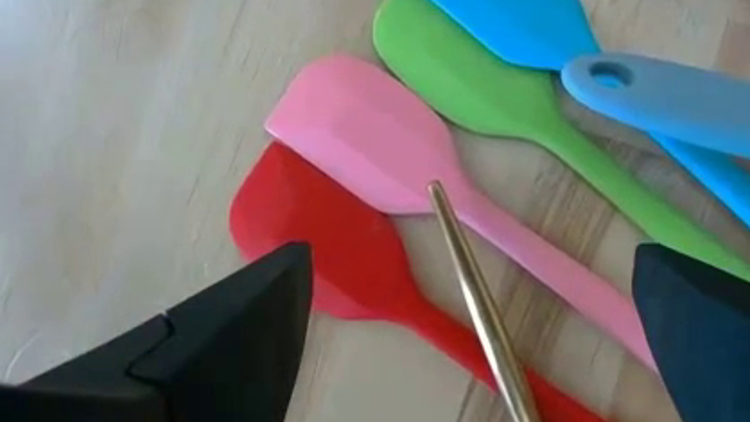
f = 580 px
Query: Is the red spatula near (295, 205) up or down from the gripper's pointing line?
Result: down
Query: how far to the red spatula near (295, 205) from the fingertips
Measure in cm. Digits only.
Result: 9.7
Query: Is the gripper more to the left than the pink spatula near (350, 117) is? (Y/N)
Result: N
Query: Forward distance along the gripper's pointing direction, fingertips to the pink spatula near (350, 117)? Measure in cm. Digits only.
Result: 8.7
